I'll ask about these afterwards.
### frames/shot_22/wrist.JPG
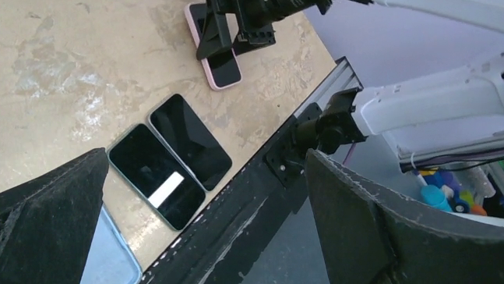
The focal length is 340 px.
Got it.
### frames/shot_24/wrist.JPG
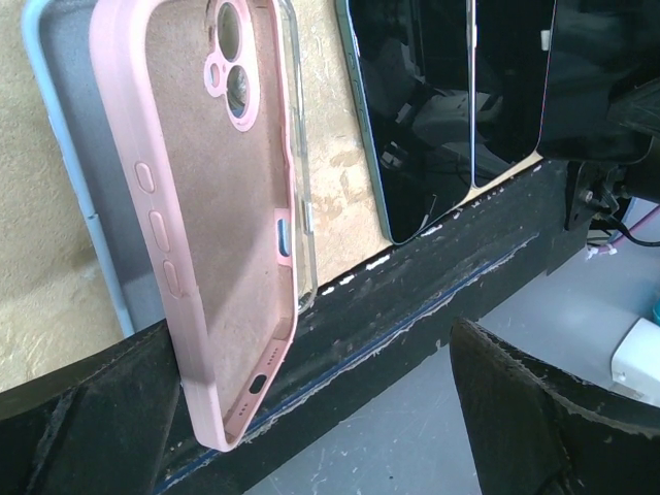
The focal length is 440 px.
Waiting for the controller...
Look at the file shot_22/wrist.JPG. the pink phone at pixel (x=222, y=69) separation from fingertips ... 42.7 centimetres.
